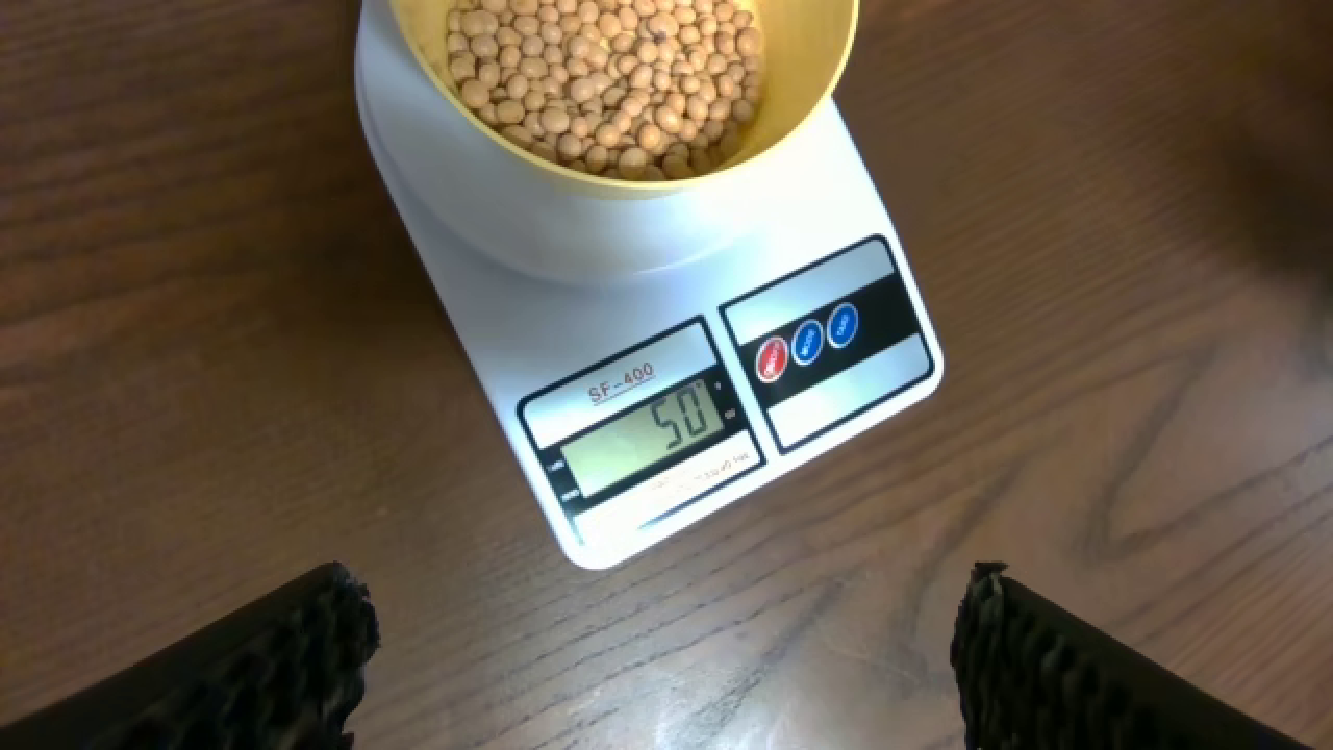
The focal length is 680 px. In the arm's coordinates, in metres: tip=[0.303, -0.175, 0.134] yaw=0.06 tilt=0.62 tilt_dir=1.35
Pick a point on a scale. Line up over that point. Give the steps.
Scale: at (854, 198)
Spot straight below the gripper: (592, 529)
Gap right in the image ~ 0.089 m
Gap up in the image ~ 0.115 m
Image right, in the arm's axes = (cos(yaw), sin(yaw)) = (cos(0.06), sin(0.06)) = (0.998, 0.060)
Image up, in the arm's axes = (-sin(yaw), cos(yaw)) = (-0.060, 0.998)
Move = gap right * image right + gap up * image up = 0.089 * (0.998, 0.060) + 0.115 * (-0.060, 0.998) = (0.082, 0.120) m
New position = tip + move = (0.303, -0.175) + (0.082, 0.120) = (0.385, -0.055) m
Distance to move = sqrt(0.082**2 + 0.120**2) = 0.145 m
Lined up already (within 0.02 m)? 0.145 >= 0.02, so no
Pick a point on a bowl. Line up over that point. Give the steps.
Bowl: at (821, 51)
Spot straight below the gripper: (592, 529)
Gap right in the image ~ 0.055 m
Gap up in the image ~ 0.135 m
Image right, in the arm's axes = (cos(yaw), sin(yaw)) = (cos(0.06), sin(0.06)) = (0.998, 0.060)
Image up, in the arm's axes = (-sin(yaw), cos(yaw)) = (-0.060, 0.998)
Move = gap right * image right + gap up * image up = 0.055 * (0.998, 0.060) + 0.135 * (-0.060, 0.998) = (0.047, 0.138) m
New position = tip + move = (0.303, -0.175) + (0.047, 0.138) = (0.350, -0.037) m
Distance to move = sqrt(0.047**2 + 0.138**2) = 0.146 m
Lined up already (within 0.02 m)? 0.146 >= 0.02, so no
